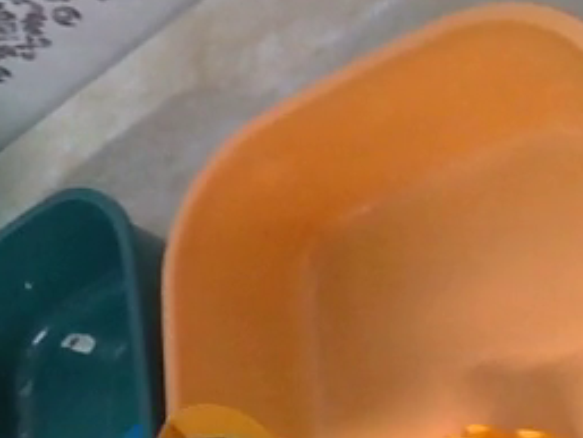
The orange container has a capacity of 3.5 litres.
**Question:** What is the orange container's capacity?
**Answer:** 3.5 litres

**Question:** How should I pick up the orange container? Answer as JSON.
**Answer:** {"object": "orange container", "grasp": "pinch the rim", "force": "gentle but firm", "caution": "keep it level while lifting"}

**Question:** Say the depth of pixel (57, 316).
**Answer:** Approximately 43.9 cm

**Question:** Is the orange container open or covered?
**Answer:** The orange container is open at the top.

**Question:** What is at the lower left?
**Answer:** A teal plastic tub

